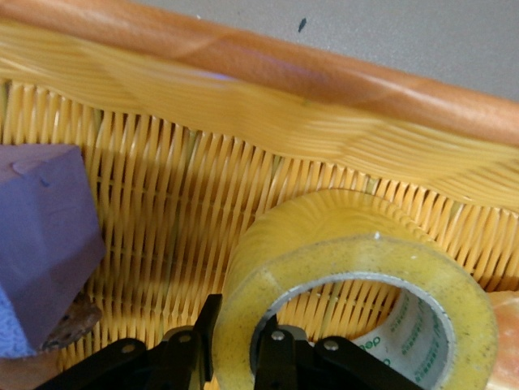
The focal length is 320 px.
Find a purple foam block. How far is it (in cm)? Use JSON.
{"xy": [45, 244], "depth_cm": 11.8}
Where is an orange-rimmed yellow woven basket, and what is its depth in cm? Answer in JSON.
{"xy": [243, 73], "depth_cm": 8.0}
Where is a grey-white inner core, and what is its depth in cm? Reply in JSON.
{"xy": [356, 301], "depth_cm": 17.6}
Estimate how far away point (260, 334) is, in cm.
11.5
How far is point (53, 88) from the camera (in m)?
0.126
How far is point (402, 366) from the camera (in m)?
0.139
